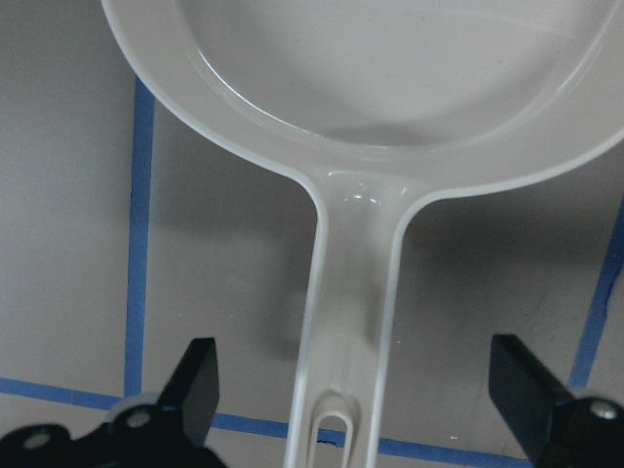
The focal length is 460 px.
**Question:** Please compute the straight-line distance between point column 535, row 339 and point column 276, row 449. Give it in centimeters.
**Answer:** about 15.3 cm

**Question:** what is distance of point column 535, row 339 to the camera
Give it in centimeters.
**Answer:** about 23.5 cm

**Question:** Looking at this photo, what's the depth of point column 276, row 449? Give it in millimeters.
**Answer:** about 256 mm

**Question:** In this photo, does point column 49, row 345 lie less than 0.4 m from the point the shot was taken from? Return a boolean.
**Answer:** true

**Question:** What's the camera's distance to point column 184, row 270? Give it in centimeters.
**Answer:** about 23.5 cm

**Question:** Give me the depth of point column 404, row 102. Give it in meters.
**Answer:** about 0.209 m

